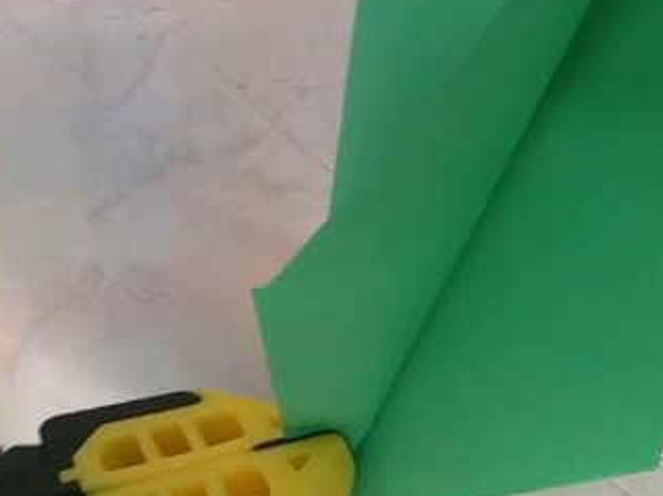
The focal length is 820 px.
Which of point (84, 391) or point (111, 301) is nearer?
point (111, 301)

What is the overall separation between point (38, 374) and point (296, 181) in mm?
205

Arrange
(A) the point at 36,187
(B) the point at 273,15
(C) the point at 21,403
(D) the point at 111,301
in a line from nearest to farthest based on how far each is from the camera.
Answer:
(B) the point at 273,15, (D) the point at 111,301, (A) the point at 36,187, (C) the point at 21,403

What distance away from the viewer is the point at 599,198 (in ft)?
0.480

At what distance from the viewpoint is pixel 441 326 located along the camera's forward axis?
0.177 meters

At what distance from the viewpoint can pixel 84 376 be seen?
0.319 metres

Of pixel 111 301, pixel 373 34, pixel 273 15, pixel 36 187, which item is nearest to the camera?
pixel 373 34

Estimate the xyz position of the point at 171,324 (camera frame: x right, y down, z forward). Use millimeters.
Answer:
(-52, 25, 263)

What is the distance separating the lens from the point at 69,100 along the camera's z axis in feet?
0.940

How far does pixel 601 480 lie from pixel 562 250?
4.5 cm

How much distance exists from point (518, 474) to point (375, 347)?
1.61 inches

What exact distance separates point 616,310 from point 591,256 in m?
0.011

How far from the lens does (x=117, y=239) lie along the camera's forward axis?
27.9cm

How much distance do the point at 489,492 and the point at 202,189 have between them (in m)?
0.117

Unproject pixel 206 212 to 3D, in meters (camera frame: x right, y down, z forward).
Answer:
(-0.036, -0.010, 0.237)

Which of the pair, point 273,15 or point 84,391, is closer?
point 273,15

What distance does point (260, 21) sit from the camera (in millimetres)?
205

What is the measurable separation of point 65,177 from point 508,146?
19.3cm

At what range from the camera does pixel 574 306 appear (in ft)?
0.503

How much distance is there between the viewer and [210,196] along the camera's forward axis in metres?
0.233

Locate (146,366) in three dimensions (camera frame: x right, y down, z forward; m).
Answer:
(-0.064, 0.041, 0.280)

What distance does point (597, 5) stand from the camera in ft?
0.465

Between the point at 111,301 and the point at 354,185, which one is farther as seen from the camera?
the point at 111,301
